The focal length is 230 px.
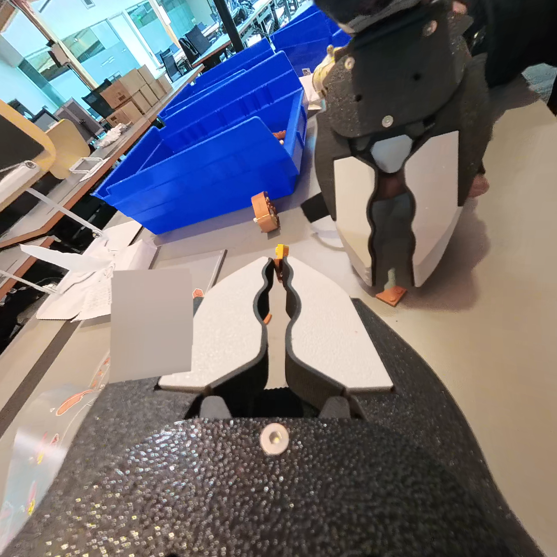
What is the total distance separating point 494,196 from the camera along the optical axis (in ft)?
0.623

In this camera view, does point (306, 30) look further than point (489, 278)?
Yes

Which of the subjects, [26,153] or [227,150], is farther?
[26,153]

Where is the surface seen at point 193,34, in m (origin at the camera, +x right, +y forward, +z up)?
(-1.324, 3.684, 3.810)

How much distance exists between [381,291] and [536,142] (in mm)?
189

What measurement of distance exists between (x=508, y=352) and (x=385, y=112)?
0.155 m

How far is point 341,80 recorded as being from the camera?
0.473 feet

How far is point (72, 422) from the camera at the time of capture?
18.9 centimetres

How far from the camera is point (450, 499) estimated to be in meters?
0.041

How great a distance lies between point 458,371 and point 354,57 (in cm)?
19.5

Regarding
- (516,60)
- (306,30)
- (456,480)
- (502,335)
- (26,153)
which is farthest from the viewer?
(306,30)

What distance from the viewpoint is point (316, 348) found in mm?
74

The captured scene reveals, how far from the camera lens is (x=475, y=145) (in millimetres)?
126

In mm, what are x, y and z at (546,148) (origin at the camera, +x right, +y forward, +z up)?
(221, 194, 107)

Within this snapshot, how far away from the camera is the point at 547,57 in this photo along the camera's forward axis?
0.230 meters

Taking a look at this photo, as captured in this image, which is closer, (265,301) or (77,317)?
(265,301)

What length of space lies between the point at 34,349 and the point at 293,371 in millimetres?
501

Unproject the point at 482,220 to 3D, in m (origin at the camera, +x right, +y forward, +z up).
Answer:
(0.159, 0.183, 0.045)

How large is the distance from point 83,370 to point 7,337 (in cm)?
167.3

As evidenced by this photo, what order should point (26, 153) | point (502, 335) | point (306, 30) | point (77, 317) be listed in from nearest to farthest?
point (502, 335) < point (77, 317) < point (26, 153) < point (306, 30)

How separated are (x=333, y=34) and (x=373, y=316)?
81.0cm

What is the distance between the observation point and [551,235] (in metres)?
0.157

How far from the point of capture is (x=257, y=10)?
3444mm
